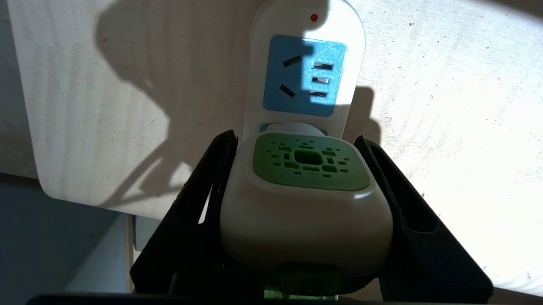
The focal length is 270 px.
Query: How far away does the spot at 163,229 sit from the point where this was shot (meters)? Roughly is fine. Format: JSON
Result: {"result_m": 0.08}
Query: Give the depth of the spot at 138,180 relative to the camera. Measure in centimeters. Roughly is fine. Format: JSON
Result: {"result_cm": 20}
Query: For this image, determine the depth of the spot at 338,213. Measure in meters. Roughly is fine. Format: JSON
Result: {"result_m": 0.07}
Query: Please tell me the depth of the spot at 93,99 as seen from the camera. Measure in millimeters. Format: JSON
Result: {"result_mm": 169}
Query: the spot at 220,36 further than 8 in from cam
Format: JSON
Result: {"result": false}
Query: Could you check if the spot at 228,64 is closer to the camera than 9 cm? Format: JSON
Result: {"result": false}
